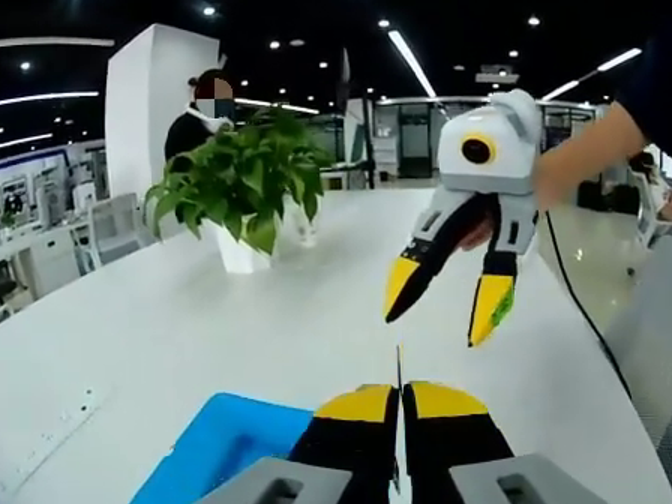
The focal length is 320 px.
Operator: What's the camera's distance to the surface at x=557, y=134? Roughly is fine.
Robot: The camera is 4.63m from the surface at x=557, y=134.
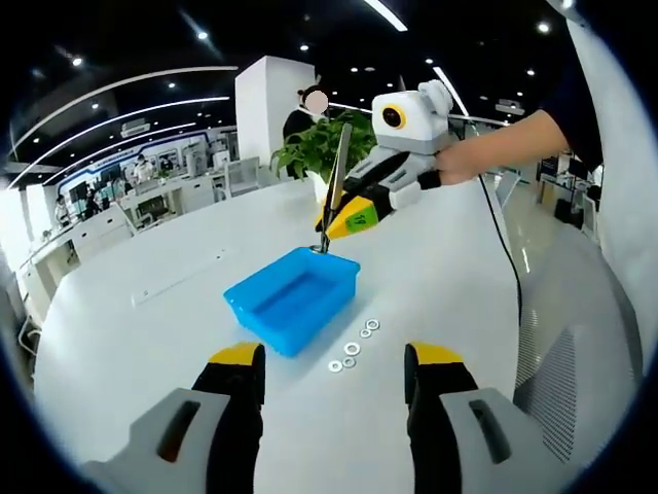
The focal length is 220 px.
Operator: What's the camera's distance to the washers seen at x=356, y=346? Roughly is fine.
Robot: The camera is 0.25m from the washers seen at x=356, y=346.
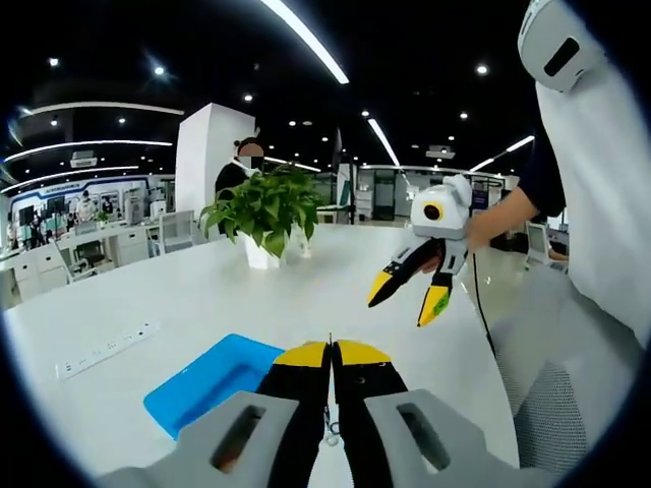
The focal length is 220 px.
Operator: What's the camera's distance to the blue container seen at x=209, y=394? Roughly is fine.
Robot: The camera is 0.18m from the blue container seen at x=209, y=394.
